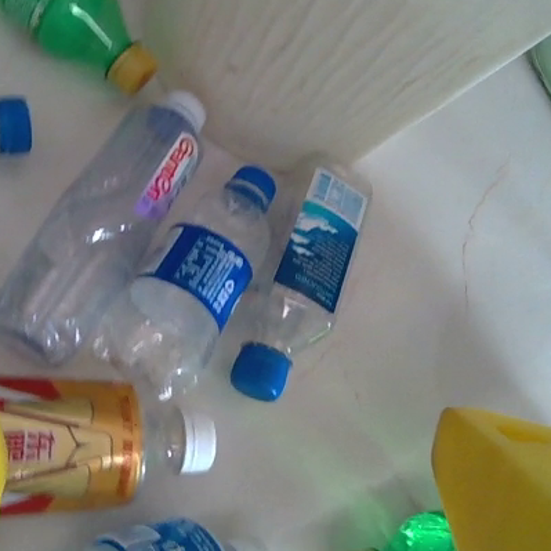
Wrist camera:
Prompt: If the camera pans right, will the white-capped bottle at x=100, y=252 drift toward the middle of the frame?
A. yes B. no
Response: B. no

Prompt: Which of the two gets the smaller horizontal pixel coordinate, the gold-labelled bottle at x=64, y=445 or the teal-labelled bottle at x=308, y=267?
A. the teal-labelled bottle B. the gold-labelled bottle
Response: B. the gold-labelled bottle

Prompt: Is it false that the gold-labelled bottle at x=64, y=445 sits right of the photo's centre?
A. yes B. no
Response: A. yes

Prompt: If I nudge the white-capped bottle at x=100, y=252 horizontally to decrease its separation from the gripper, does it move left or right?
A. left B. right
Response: B. right

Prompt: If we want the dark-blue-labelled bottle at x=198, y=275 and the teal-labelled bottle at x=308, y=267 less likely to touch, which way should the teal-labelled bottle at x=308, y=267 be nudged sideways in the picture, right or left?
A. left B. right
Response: B. right

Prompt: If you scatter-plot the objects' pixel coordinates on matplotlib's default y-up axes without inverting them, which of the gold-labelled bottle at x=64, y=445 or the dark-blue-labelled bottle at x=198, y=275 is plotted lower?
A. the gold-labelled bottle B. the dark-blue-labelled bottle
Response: B. the dark-blue-labelled bottle

